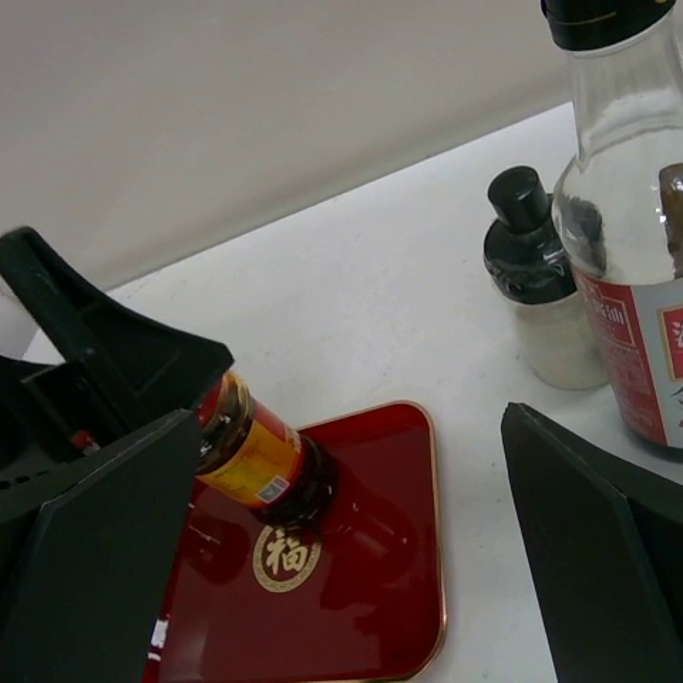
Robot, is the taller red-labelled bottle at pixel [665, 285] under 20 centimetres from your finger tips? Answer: yes
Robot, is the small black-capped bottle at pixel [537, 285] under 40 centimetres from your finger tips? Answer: yes
